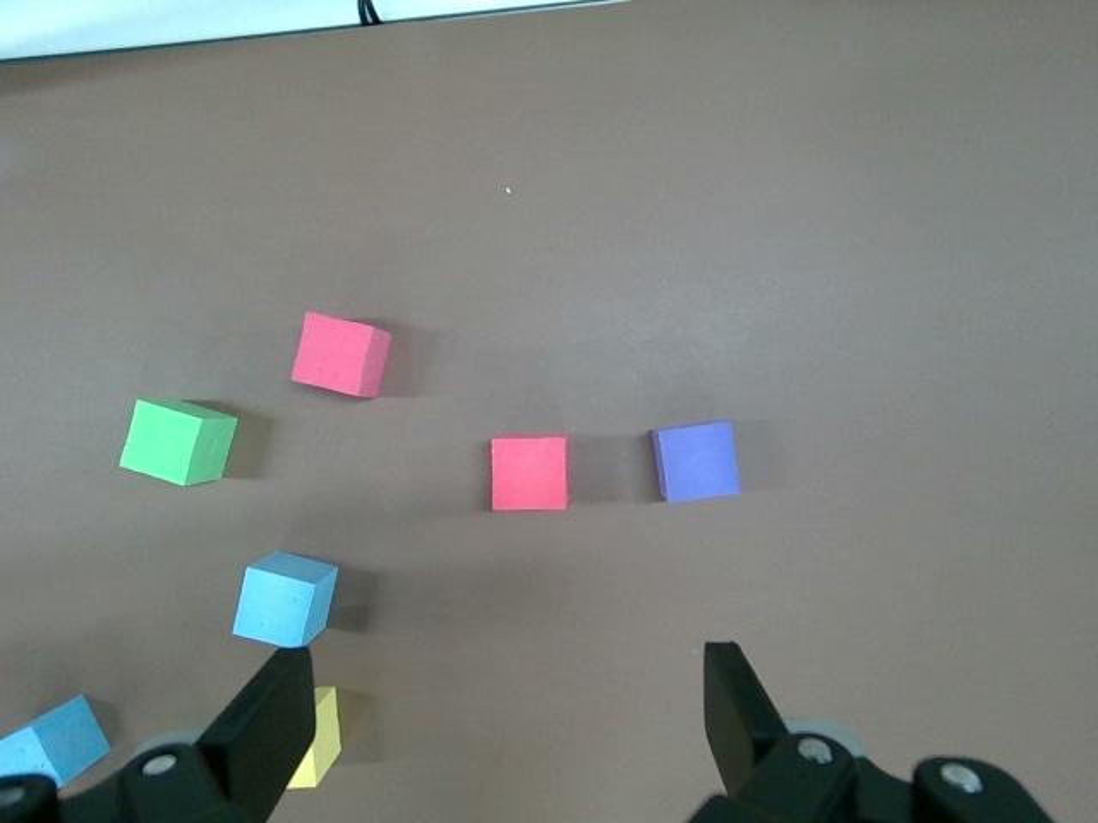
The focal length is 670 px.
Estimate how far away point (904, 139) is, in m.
0.59
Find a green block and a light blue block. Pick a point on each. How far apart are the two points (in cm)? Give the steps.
Green block: pixel (177, 441), depth ≈ 55.8 cm
Light blue block: pixel (287, 590), depth ≈ 55.8 cm
Offset in the image plane ≈ 15.7 cm
Depth offset = 55.8 − 55.8 = 0.0 cm
Total distance = √(offset in the image plane² + depth offset²) = √(15.7² + 0.0²) = 15.7 cm
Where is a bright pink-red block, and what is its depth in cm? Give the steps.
Position in the image: (340, 352)
Edge pixels: (299, 346), (383, 364)
Size in the image = √((383 − 299)² + (364 − 346)²) = 86 px
Real size ≈ 7.1 cm
Distance = focal length × real size ÷ size in the image = 670 × 7.1 ÷ 86 = 55.3 cm
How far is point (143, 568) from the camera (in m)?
0.62
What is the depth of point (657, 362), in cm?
60.2
